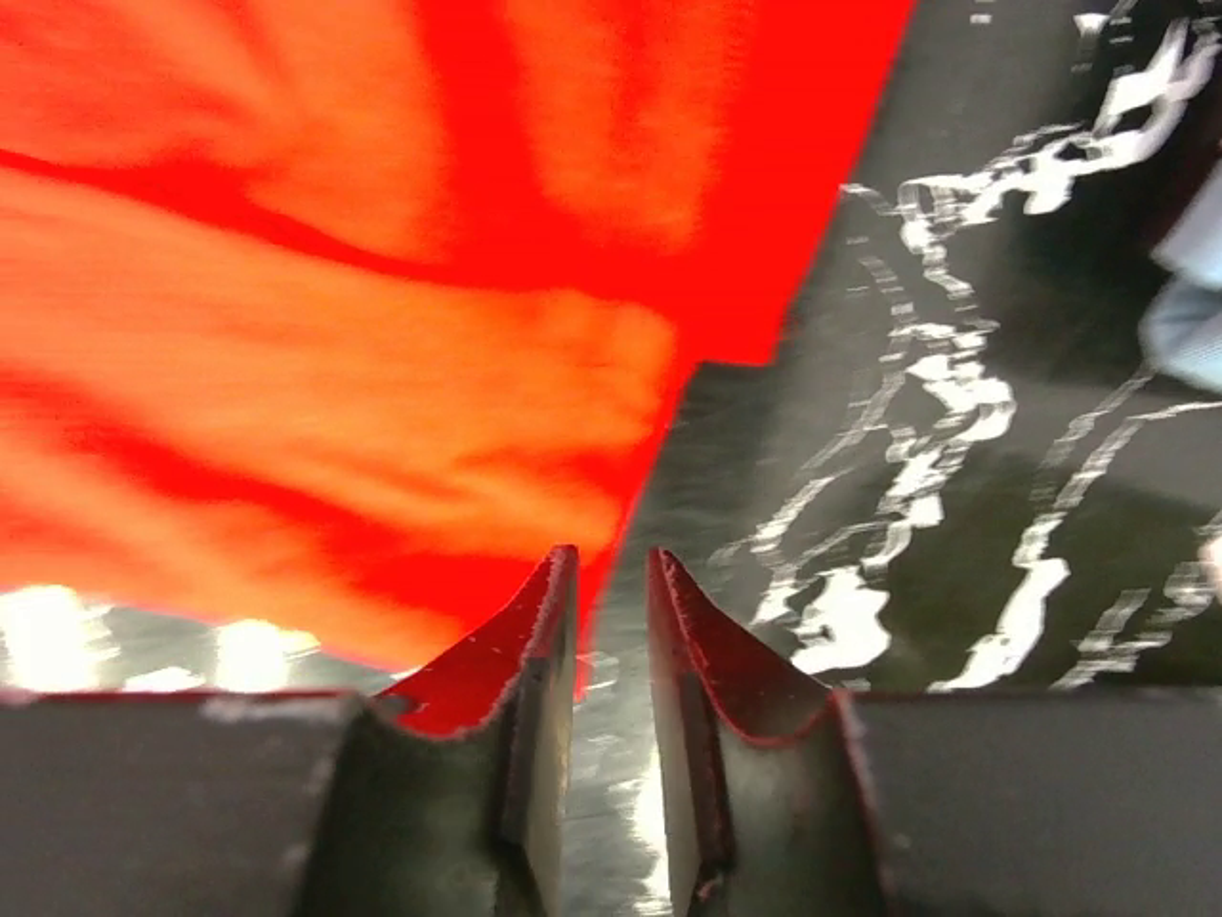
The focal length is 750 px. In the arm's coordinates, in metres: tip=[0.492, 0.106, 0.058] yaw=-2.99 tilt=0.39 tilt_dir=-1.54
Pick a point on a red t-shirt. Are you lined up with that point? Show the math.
Red t-shirt: at (371, 281)
Spot straight below the gripper: (602, 454)
Error right in the image ≈ -0.052 m
Error up in the image ≈ 0.046 m
Image right, in the arm's axes = (cos(yaw), sin(yaw)) = (cos(-2.99), sin(-2.99)) = (-0.989, -0.151)
Image up, in the arm's axes = (-sin(yaw), cos(yaw)) = (0.151, -0.989)
Move = error right · image right + error up · image up = -0.052 · (-0.989, -0.151) + 0.046 · (0.151, -0.989) = (0.058, -0.038) m
Target = tip + move = (0.492, 0.106) + (0.058, -0.038) = (0.550, 0.068) m
Distance to move = √(0.058² + (-0.038)²) = 0.069 m
Lined up (within 0.02 m)? 0.069 ≥ 0.02, so no
